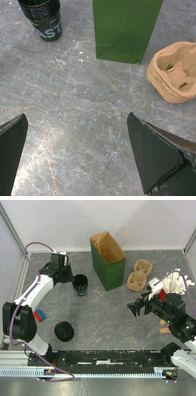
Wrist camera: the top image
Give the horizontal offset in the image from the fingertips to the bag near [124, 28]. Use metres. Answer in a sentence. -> For the fingers to line up with the bag near [124, 28], the hand should shift 0.088 metres to the right.
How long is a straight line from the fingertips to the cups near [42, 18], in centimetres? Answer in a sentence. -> The cups near [42, 18] sits 31.6 centimetres from the gripper's fingertips.
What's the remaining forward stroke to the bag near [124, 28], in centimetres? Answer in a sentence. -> The remaining forward travel before the fingers are even with the bag near [124, 28] is 23.0 centimetres.
